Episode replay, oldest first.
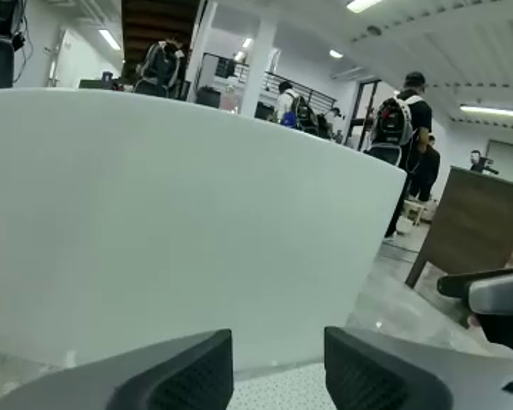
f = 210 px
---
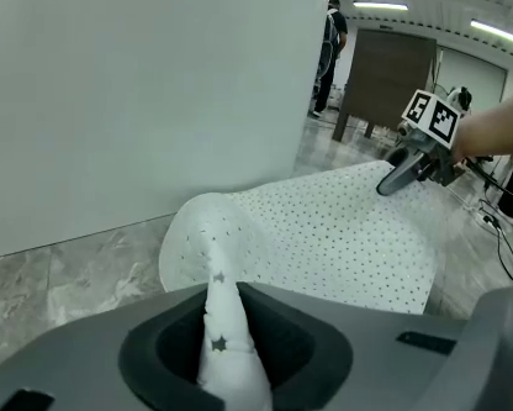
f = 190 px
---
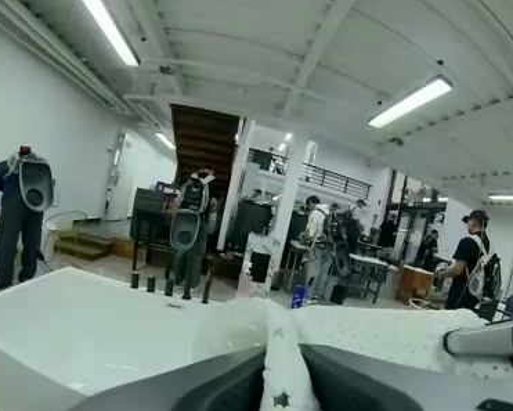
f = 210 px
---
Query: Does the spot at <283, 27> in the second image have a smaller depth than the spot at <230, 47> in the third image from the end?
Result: Yes.
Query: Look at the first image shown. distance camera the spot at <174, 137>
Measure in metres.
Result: 0.29 m.
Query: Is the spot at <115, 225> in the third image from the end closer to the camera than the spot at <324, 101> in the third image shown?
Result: Yes.
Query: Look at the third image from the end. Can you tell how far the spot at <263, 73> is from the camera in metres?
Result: 2.97 m.
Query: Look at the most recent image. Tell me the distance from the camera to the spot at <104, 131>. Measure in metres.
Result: 3.63 m.
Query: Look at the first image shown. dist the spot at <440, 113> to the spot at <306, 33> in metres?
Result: 3.83 m.
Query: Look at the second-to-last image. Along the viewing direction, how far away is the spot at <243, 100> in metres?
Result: 0.32 m.
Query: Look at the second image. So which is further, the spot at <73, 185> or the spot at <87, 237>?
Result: The spot at <87, 237>.
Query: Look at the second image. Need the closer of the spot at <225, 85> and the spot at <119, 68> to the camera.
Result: The spot at <119, 68>.
